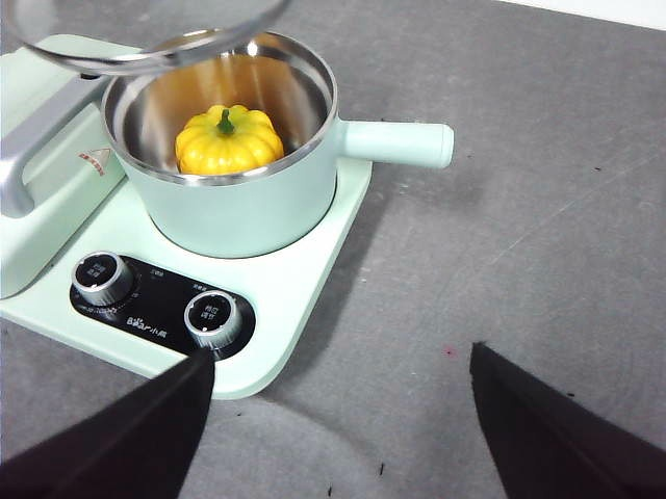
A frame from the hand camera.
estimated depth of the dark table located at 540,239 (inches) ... 16.8
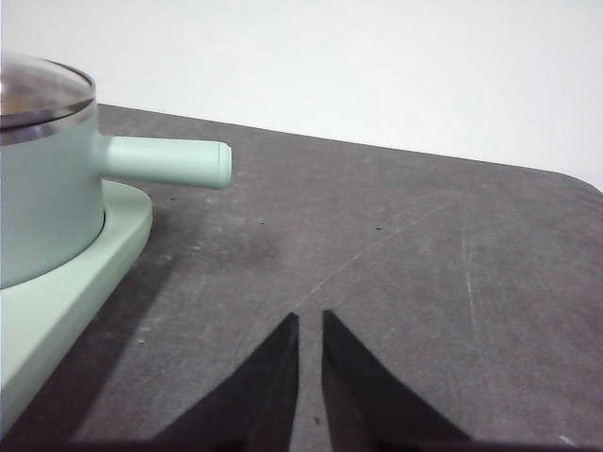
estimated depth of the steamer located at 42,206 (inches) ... 9.1
